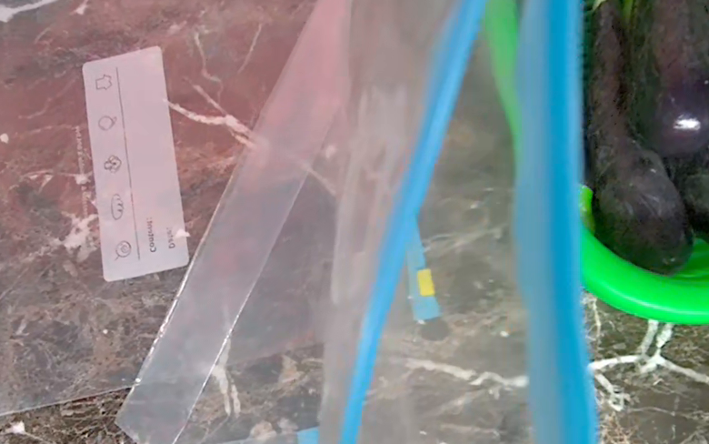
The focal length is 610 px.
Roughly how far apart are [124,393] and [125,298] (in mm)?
53

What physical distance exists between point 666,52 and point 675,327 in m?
0.133

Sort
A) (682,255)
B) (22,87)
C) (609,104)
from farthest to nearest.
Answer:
(22,87), (609,104), (682,255)

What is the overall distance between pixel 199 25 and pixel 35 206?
0.491 feet

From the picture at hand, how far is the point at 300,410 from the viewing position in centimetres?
33.0

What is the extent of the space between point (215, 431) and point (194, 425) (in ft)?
0.042

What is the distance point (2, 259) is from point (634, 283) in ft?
1.156

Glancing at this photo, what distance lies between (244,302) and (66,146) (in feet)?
0.501

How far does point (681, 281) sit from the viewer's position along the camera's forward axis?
25.0 cm

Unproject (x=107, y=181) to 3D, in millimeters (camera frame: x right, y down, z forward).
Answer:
(-155, -21, 382)

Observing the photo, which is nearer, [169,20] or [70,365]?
[70,365]

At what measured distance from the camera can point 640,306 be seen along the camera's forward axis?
0.248 meters

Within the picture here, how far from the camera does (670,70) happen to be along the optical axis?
1.005 ft

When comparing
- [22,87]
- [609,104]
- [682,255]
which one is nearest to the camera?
[682,255]

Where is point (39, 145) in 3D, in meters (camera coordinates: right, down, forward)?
(-0.202, -0.043, 0.393)

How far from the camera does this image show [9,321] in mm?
358

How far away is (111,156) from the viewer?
0.388m

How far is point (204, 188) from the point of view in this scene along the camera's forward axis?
0.377m

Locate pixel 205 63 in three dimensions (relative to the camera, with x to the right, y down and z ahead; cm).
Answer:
(-9.6, -9.1, 40.4)

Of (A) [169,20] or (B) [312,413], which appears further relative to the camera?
(A) [169,20]

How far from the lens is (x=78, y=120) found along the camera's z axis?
0.397m

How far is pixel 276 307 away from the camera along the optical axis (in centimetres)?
35.0

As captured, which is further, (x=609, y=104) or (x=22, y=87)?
(x=22, y=87)
